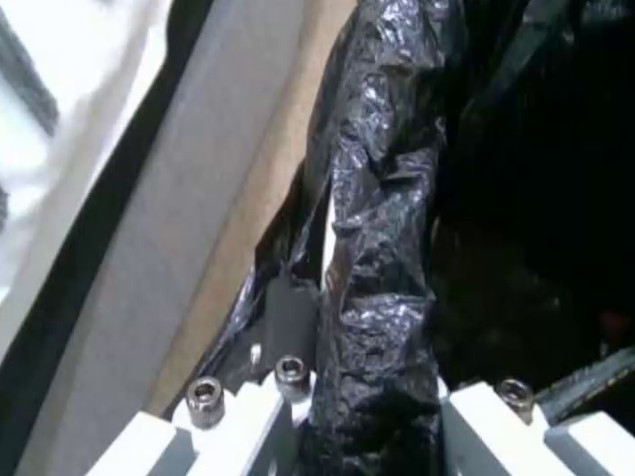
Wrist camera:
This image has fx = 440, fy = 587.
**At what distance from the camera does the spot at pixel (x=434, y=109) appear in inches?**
4.8 inches

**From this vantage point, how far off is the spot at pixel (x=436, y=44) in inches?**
5.0 inches

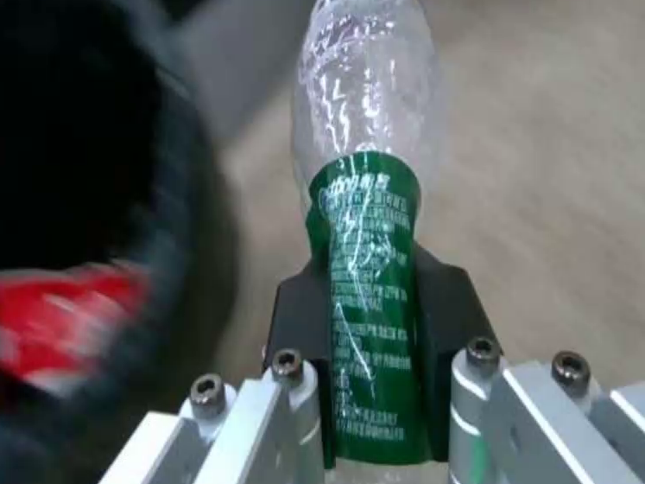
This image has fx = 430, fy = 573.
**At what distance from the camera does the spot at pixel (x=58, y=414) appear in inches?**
9.5 inches

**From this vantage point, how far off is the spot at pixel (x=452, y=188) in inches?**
22.5 inches

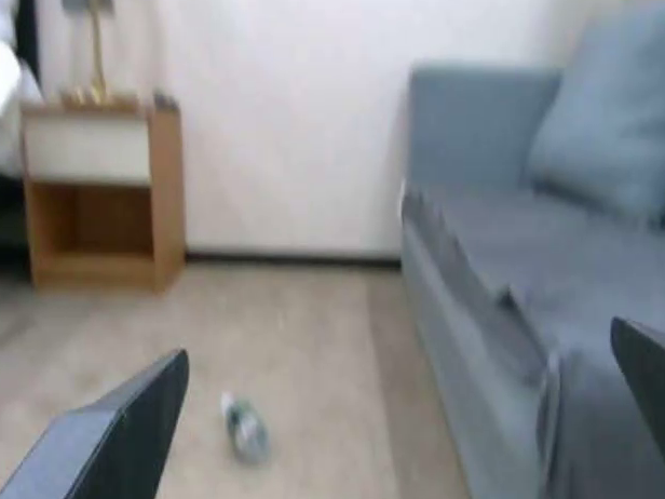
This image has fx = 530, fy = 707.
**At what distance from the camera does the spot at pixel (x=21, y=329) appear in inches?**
56.5 inches

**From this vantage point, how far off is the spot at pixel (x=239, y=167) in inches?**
77.7 inches

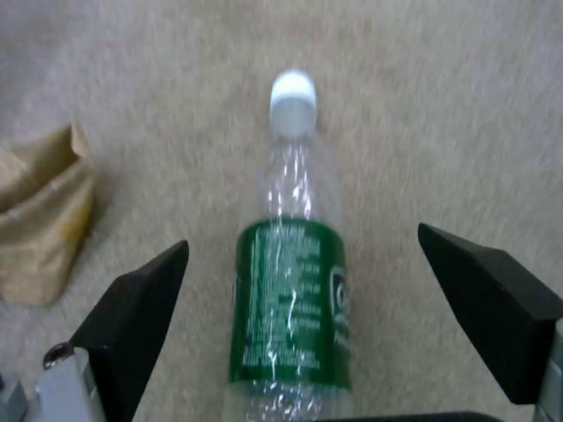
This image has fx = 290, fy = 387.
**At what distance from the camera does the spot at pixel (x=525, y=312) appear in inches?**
2.9 inches

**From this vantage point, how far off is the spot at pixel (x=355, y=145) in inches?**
8.2 inches

